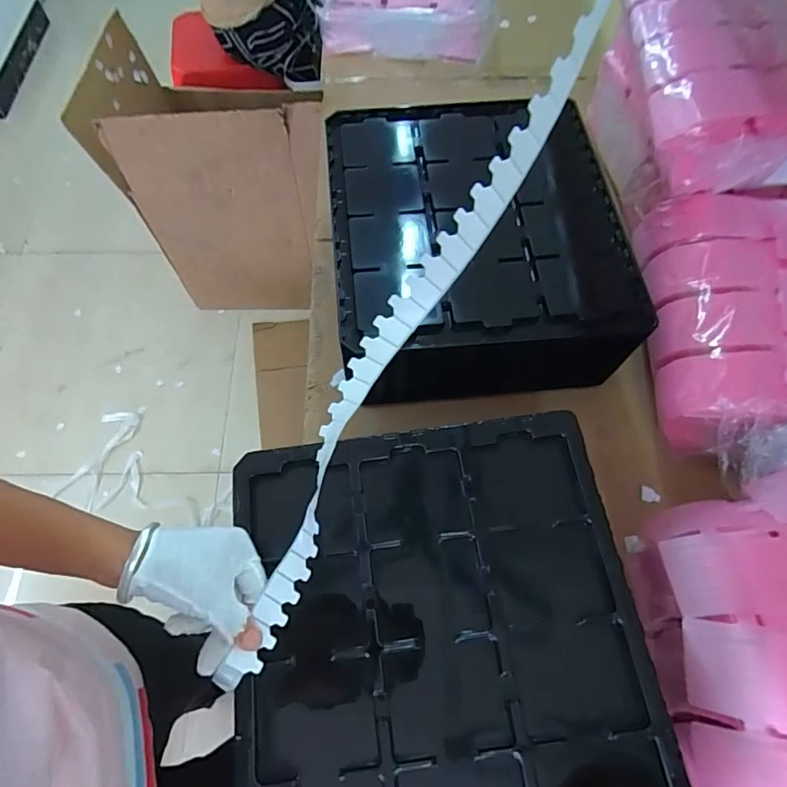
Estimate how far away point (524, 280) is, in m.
0.59
